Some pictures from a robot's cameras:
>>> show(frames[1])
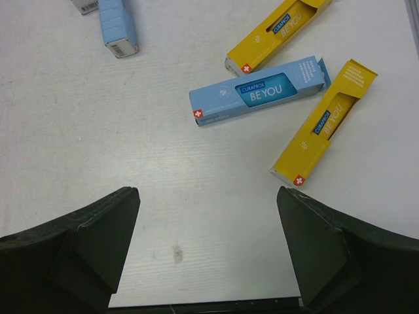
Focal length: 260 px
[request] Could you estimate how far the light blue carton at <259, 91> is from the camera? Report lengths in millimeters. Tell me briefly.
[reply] Its depth is about 311 mm.
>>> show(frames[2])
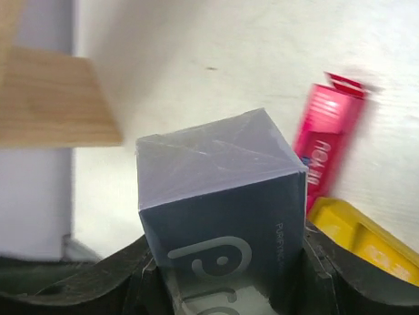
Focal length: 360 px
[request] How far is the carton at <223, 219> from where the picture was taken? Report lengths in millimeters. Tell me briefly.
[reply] Depth: 88 mm.
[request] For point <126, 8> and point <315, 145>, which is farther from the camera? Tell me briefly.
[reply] Point <126, 8> is the farther one.
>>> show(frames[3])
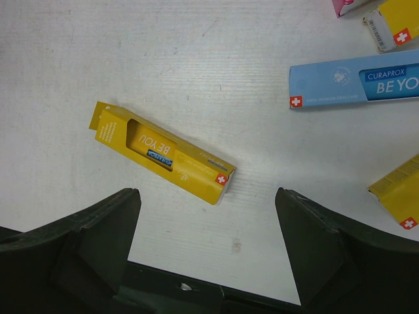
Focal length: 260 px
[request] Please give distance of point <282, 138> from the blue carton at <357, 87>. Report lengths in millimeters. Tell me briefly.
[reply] Just about 83 mm.
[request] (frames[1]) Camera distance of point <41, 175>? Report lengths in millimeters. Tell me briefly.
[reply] Maybe 347 mm.
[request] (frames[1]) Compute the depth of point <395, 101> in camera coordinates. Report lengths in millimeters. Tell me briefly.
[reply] 319 mm.
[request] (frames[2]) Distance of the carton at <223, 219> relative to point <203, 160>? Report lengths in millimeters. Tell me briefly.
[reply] approx 17 mm
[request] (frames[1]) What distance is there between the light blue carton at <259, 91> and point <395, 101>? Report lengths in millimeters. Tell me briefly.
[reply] Around 174 mm.
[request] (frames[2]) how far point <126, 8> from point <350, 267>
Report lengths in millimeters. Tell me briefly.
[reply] They're about 603 mm apart.
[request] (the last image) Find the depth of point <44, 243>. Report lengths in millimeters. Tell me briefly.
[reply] 67 mm, roughly.
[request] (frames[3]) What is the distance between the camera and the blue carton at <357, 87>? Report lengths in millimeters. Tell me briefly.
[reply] It's roughly 212 mm from the lens.
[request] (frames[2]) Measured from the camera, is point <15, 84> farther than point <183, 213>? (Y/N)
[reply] Y
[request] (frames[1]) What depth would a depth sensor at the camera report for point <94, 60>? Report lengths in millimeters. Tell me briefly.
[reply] I'd estimate 366 mm.
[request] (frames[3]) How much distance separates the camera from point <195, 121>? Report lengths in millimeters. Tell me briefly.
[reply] That's 292 mm.
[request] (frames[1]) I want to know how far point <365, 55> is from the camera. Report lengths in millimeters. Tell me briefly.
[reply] About 332 mm.
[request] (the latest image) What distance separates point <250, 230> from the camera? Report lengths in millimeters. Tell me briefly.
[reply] Roughly 296 mm from the viewpoint.
